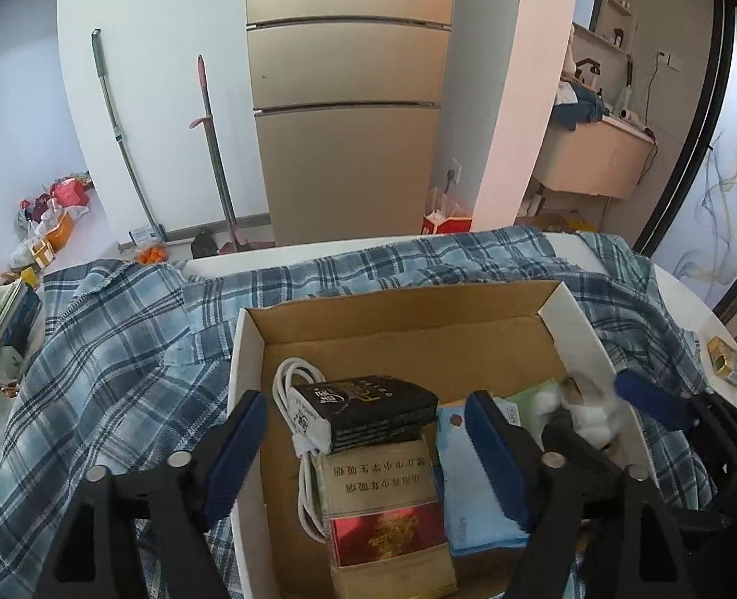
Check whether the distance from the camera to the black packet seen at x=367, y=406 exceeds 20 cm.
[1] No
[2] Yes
[1] No
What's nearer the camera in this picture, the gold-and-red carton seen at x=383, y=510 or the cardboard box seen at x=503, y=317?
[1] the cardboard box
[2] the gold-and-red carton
[2] the gold-and-red carton
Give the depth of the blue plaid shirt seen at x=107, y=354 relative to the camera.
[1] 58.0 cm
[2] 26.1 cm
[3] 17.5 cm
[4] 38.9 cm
[3] 17.5 cm
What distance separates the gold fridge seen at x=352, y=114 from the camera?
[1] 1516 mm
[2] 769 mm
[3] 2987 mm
[2] 769 mm
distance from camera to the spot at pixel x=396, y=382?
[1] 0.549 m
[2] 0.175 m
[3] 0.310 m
[2] 0.175 m
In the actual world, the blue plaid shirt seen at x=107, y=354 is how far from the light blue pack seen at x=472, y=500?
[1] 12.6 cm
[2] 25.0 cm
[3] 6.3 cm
[2] 25.0 cm
